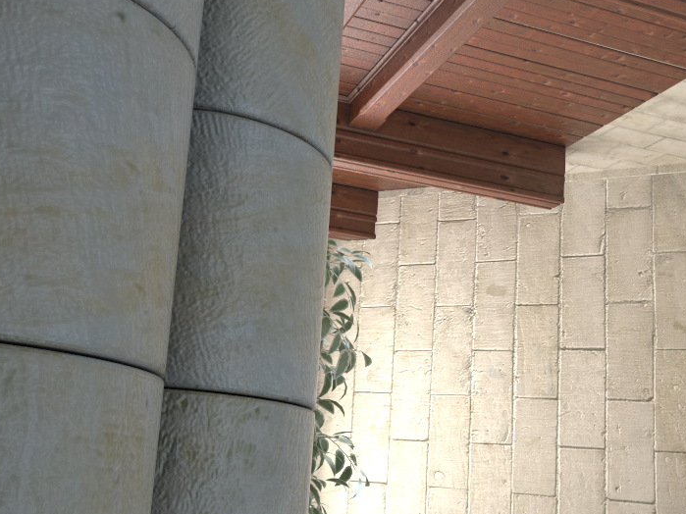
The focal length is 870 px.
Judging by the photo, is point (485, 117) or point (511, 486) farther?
point (511, 486)

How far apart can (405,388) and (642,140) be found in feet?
7.89

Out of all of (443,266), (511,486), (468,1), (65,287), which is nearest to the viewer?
(65,287)

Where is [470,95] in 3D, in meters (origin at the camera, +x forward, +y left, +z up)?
(5.29, -0.76, 0.96)

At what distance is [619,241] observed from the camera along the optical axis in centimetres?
613

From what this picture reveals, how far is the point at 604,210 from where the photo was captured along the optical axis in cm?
624

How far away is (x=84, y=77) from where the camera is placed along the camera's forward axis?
54 centimetres

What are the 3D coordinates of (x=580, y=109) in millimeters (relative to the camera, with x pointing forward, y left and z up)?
(5372, -1440, 891)

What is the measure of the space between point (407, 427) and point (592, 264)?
178 centimetres

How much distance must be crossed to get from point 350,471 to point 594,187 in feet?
15.2

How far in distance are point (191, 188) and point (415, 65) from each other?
4.02 meters

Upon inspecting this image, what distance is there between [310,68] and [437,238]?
5976 mm

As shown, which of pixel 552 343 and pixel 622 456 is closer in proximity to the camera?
pixel 622 456

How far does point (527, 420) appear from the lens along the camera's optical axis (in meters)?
6.06

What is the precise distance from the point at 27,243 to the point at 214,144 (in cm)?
25

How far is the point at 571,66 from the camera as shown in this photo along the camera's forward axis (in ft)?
16.0

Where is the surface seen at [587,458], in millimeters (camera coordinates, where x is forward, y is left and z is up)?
(5823, -1659, -1368)

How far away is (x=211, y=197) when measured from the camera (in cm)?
71

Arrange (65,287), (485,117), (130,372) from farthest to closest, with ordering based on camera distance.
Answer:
(485,117)
(130,372)
(65,287)

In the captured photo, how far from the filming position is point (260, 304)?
712 millimetres

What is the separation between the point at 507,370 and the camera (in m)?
6.21

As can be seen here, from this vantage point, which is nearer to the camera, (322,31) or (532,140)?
(322,31)

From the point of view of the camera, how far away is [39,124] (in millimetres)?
514
